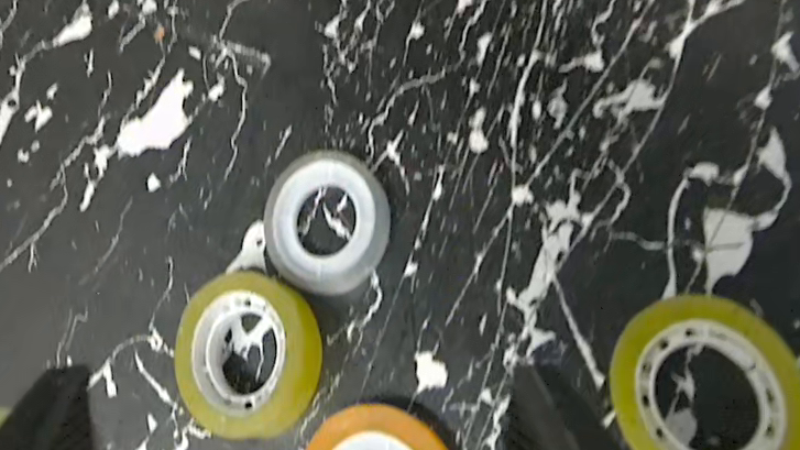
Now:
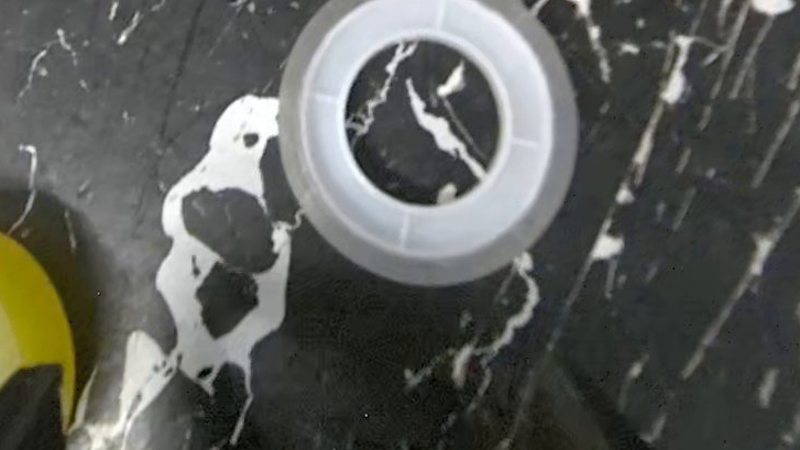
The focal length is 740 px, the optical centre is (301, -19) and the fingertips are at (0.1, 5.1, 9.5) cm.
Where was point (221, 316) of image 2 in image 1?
[249, 323]
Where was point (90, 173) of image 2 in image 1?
[194, 267]
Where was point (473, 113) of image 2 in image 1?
[348, 215]
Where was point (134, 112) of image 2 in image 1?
[211, 237]
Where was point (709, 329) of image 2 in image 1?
[456, 301]
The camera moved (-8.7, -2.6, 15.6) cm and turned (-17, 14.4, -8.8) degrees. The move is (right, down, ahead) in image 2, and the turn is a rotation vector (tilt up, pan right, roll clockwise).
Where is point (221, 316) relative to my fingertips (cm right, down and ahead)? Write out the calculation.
In image 1: (249, 323)
Lens distortion: small, but non-square pixels can throw off triangulation
Estimated depth: about 12.1 cm
Right of the camera: about -1.3 cm
Down from the camera: about 5.1 cm
Offset = (right, down, depth) - fingertips = (-1.3, 5.1, 12.1) - (0.1, 5.1, 9.5) = (-1.4, 0.0, 2.6) cm
Would the fingertips close on that exact spot? no
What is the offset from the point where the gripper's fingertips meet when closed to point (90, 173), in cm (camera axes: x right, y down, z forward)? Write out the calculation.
In image 1: (194, 267)
Lens distortion: small, but non-square pixels can throw off triangulation
Estimated depth: about 12.8 cm
Right of the camera: about -3.6 cm
Down from the camera: about 3.1 cm
Offset = (right, down, depth) - fingertips = (-3.6, 3.1, 12.8) - (0.1, 5.1, 9.5) = (-3.7, -2.0, 3.3) cm
Would the fingertips close on that exact spot? no
